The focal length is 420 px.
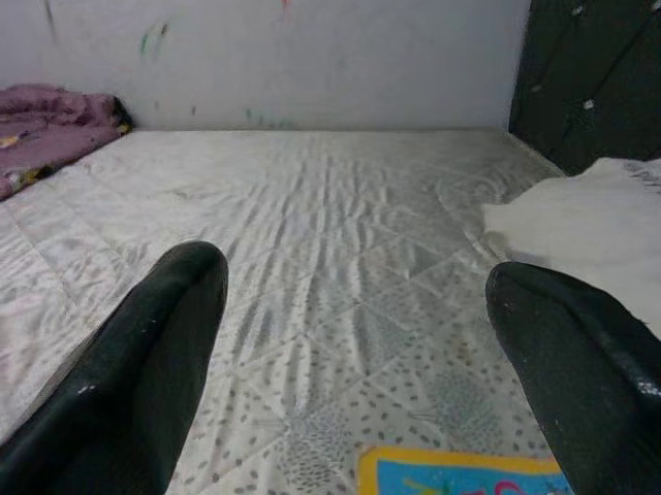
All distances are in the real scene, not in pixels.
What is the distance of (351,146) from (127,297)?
1199 millimetres

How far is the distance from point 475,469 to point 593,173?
468mm

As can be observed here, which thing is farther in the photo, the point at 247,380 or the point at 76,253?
the point at 76,253

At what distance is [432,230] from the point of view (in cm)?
76.9

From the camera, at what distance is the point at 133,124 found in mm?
1440

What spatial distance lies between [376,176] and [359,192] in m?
0.107

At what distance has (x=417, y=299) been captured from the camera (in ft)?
1.920

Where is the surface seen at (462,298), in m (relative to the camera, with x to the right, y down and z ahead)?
(0.182, 0.075, 0.589)

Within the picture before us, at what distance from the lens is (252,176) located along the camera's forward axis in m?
1.015

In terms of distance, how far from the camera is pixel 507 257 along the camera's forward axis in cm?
61.7

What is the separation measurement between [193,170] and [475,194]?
26.93 inches

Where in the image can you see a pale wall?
(311, 62)

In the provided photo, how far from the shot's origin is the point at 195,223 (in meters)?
0.795

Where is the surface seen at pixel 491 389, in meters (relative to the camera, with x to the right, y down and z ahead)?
(0.169, 0.155, 0.447)

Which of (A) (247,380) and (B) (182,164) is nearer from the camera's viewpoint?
(A) (247,380)

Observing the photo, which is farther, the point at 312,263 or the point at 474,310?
the point at 312,263

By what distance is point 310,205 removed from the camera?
2.837 ft

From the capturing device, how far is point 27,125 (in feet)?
4.335
